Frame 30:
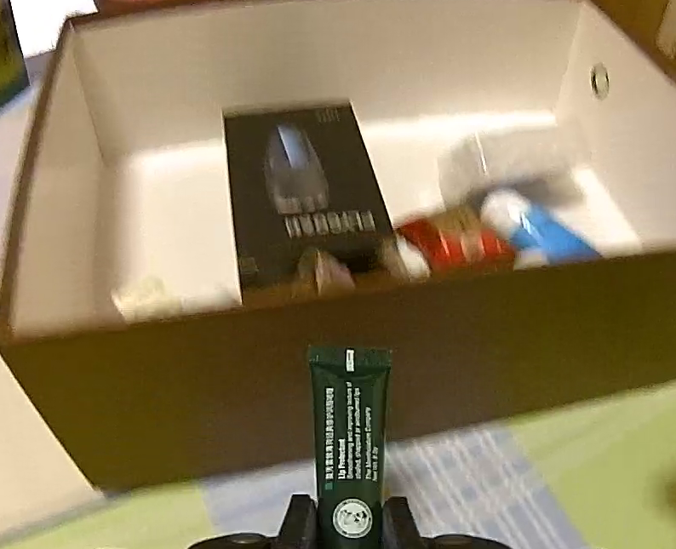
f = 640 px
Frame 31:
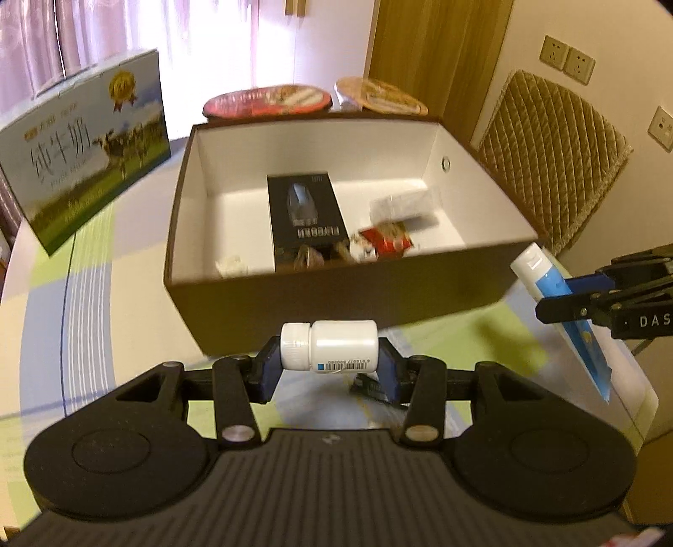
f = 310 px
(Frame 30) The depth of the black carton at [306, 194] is 33 centimeters.
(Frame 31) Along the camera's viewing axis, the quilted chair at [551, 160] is 67 centimeters out.
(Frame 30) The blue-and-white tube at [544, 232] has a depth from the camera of 35 centimeters.
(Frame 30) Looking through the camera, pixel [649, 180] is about 36 centimeters away.
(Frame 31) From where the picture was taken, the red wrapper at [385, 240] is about 35 centimeters away.
